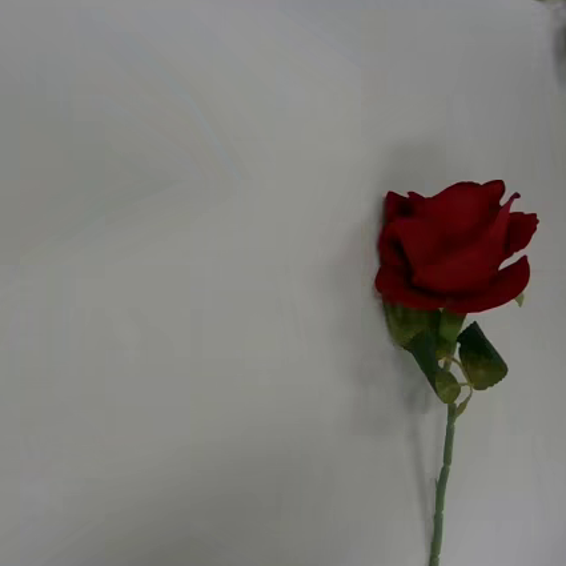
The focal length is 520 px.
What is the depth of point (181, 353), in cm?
26.7
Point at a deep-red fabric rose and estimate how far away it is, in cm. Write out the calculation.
Pixel: (457, 248)
Endpoints: (380, 235), (518, 251)
Apparent span = sqrt((518 - 380)**2 + (251 - 235)**2) = 139 px
Actual span ~ 7.6 cm
Depth = focal length * actual span / apparent span = 520 * 7.6 / 139 = 28.4 cm
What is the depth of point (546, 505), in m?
0.421
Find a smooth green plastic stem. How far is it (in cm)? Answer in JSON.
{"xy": [440, 502], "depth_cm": 35.4}
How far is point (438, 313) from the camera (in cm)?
31.0
